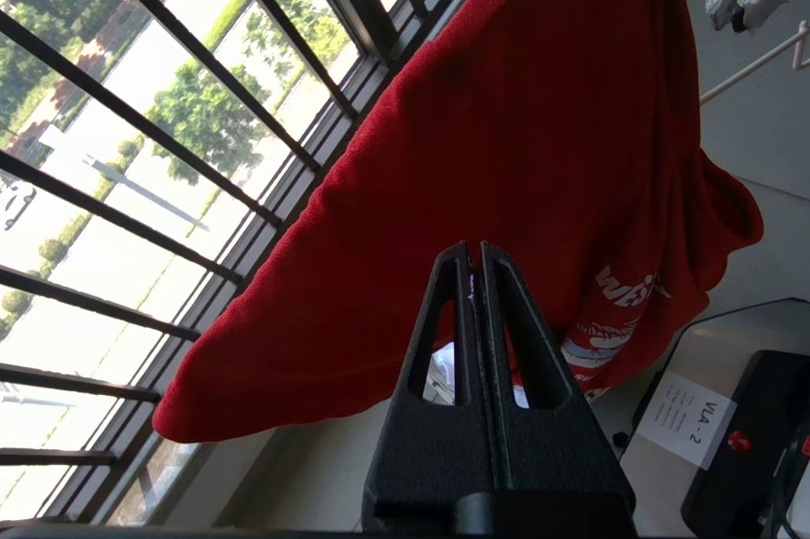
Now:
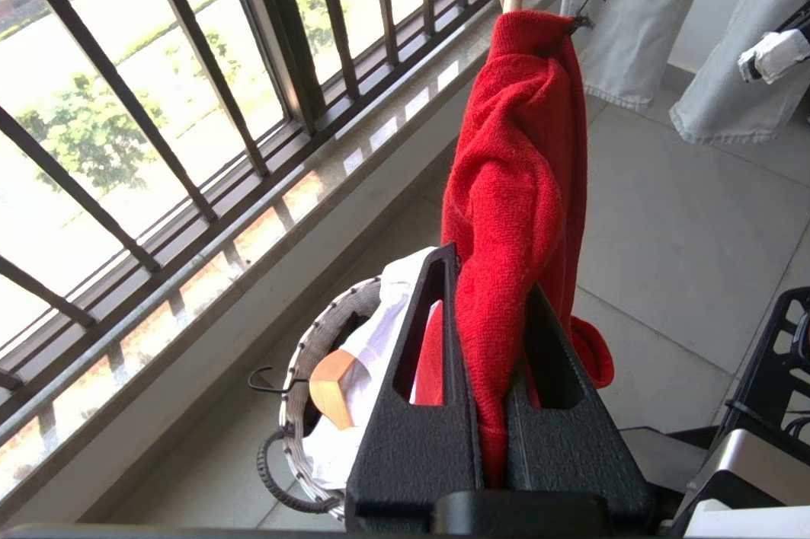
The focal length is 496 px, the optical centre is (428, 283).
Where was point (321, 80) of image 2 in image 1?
[388, 7]
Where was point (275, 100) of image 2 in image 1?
[349, 41]
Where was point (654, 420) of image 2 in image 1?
[801, 290]
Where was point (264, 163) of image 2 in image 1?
[350, 104]
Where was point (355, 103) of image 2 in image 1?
[425, 21]
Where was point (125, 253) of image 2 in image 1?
[252, 215]
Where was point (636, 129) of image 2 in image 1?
out of view
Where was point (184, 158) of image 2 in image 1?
[284, 122]
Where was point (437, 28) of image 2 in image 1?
out of view
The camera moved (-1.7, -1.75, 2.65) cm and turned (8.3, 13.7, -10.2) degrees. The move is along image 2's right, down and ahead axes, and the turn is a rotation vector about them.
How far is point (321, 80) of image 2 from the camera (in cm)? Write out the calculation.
Same point in image 1: (388, 7)
Lens distortion: small
Corrected for the turn = (388, 7) rotated by (-8.3, -13.7, 10.2) degrees = (314, 74)
Shift in x = 314 - 321 = -7 px, too small to triangulate
Depth by eye ≈ 99.7 cm
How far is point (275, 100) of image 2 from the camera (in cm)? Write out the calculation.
Same point in image 1: (349, 41)
Lens distortion: small
Corrected for the turn = (349, 41) rotated by (-8.3, -13.7, 10.2) degrees = (269, 93)
Shift in y = 93 - 100 = -7 px, too small to triangulate
Depth by eye ≈ 93.9 cm
